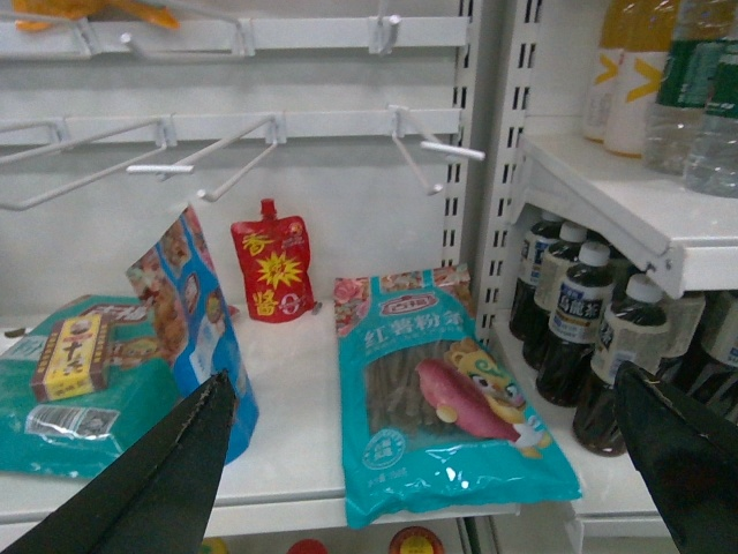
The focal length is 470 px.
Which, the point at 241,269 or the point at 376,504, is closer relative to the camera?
the point at 376,504

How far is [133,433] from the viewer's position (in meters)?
0.433

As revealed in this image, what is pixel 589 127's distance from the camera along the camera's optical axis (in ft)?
1.884

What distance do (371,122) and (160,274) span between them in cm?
32.9

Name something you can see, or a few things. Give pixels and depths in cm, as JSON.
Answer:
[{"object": "teal snack bag", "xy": [444, 398], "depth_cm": 45.7}]

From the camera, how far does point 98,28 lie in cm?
49.1

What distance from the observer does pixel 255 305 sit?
65.4 cm

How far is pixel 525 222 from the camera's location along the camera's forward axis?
666mm

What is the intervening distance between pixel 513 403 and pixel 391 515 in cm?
16.8

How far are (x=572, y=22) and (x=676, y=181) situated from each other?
0.261 m

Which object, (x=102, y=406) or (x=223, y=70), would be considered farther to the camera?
(x=223, y=70)

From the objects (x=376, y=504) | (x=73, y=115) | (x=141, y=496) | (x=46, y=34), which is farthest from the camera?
(x=73, y=115)

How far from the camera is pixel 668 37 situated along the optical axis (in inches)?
17.21

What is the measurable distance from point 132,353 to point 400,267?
379mm

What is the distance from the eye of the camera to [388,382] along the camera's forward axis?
0.504 meters

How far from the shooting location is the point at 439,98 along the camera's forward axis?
588mm

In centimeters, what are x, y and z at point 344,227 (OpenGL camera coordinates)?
(-5.0, 8.7, -66.6)

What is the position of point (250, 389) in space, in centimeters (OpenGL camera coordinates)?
(-14.1, -11.1, -50.8)
